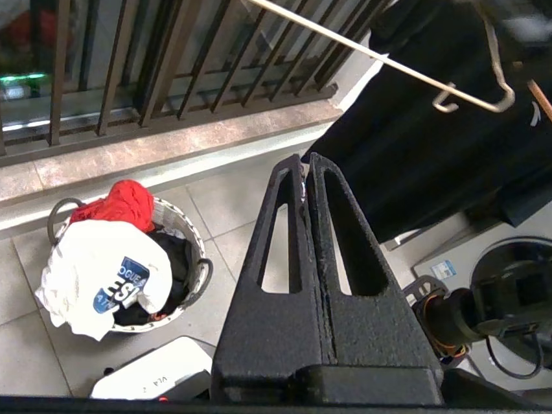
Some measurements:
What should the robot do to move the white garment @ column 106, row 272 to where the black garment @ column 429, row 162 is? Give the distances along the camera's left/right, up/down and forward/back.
right 71.9 centimeters, then up 24.5 centimeters, then forward 0.5 centimeters
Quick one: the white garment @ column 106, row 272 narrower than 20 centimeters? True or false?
false
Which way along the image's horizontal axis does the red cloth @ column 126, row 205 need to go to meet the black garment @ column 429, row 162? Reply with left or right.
right
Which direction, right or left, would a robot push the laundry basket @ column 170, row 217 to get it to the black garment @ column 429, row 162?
right
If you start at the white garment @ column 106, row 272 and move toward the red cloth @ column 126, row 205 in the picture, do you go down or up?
up
